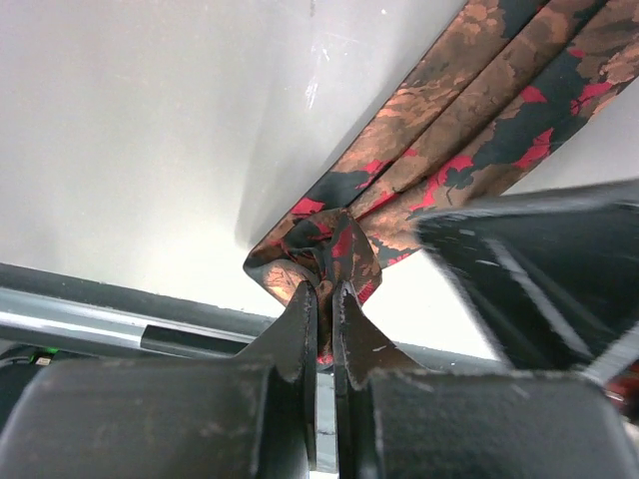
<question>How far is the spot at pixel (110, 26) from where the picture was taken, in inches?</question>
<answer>Its depth is about 6 in.</answer>
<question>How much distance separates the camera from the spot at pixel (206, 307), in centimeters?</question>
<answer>Depth: 25 cm.</answer>
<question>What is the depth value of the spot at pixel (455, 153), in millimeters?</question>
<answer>It's about 173 mm away.</answer>
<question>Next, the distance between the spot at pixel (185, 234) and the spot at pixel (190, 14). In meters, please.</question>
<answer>It comes to 0.10 m.</answer>
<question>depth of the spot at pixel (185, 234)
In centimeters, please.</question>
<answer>It's roughly 20 cm from the lens.</answer>
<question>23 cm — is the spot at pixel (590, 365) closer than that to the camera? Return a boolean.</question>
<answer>true</answer>
